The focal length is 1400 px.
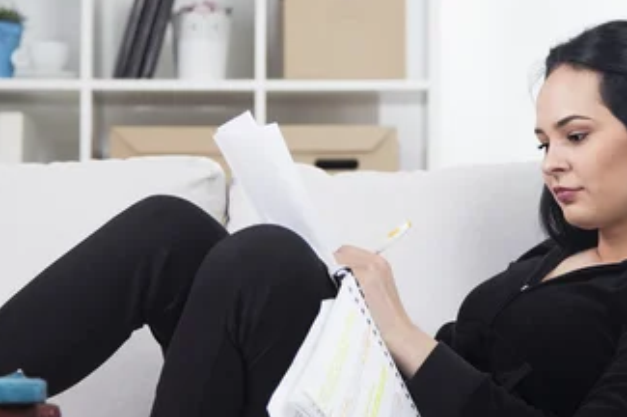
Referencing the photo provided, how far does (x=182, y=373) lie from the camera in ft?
4.35

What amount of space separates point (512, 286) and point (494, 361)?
126 mm

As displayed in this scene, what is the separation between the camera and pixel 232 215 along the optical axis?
2.08m

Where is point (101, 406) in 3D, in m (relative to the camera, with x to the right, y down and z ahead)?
(-0.28, 0.26, 1.88)

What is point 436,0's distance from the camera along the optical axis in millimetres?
3343

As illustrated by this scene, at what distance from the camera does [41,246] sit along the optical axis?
6.41ft

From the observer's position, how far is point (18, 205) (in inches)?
78.0

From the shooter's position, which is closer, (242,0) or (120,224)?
(120,224)

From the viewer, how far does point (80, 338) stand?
1.48 m

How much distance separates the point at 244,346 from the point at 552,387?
0.43 metres

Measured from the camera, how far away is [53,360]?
4.80 ft

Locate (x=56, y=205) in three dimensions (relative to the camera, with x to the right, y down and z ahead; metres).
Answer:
(-0.36, 0.00, 1.98)

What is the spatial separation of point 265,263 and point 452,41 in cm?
227

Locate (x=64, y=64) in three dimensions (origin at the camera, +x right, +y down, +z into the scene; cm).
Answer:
(-62, -36, 348)

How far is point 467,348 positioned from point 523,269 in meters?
0.13

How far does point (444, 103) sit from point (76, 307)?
2123mm

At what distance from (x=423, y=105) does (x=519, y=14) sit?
0.33 metres

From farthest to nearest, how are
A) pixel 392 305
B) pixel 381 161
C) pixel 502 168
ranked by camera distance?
pixel 381 161 → pixel 502 168 → pixel 392 305

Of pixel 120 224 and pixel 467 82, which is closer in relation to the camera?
pixel 120 224

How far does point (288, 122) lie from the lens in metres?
3.57

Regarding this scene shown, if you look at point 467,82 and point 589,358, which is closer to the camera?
point 589,358

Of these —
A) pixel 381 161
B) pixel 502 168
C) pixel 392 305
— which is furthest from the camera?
pixel 381 161

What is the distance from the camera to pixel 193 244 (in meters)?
1.56
